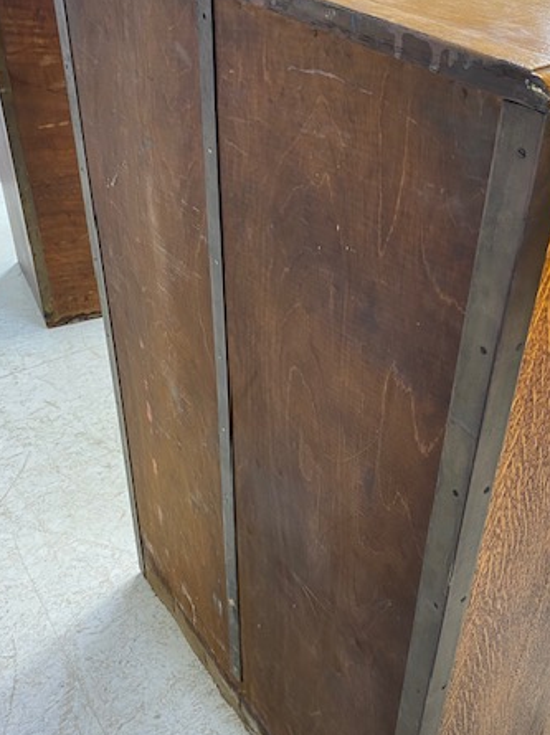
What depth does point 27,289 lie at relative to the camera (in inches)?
122

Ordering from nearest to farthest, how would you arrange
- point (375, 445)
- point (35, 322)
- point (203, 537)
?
point (375, 445) → point (203, 537) → point (35, 322)

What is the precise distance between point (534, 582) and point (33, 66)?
216cm

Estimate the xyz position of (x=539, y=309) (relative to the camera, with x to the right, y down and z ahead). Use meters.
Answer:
(0.23, -0.05, 0.69)

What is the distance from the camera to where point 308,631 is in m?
1.23

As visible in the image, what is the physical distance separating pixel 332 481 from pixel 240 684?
2.53 feet

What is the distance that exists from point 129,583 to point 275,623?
28.1 inches

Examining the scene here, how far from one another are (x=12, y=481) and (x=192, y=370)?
1164 mm

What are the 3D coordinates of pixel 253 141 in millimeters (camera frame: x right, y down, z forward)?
(-24, -253, 917)

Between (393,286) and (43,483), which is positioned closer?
(393,286)

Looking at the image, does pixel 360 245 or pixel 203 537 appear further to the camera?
pixel 203 537

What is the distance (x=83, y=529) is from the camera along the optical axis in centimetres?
210

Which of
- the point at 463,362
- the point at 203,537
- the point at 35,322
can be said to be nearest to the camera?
the point at 463,362

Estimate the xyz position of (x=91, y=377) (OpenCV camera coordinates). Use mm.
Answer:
(-596, 33, 2662)

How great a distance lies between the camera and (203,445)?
136 cm

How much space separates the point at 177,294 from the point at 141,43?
36 centimetres

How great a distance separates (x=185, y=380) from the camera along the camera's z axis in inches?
52.7

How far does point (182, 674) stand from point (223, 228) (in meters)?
1.10

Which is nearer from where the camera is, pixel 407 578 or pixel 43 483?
pixel 407 578

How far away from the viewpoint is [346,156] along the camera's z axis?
0.78 m

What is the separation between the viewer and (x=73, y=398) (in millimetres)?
2568

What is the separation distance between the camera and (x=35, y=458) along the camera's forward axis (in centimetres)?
233

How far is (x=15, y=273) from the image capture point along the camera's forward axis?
3213mm
